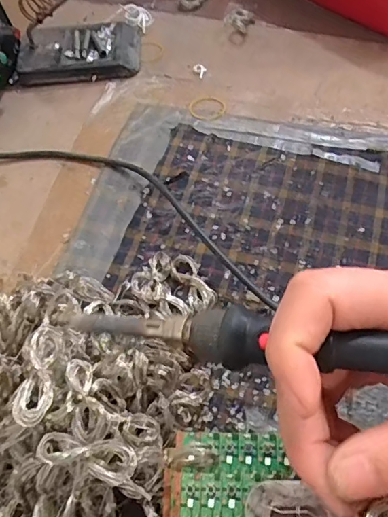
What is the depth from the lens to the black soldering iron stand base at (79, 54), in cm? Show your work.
Edge pixels: (18, 57), (141, 49)
Physical size across the line of sight ≈ 11.4 cm
Size in the image = sqrt((141 - 18)^2 + (57 - 49)^2) = 123 px
Focal length ≈ 480 px
Distance from the camera = focal length * physical size / size in the image = 480 * 11.4 / 123 = 44.5 cm
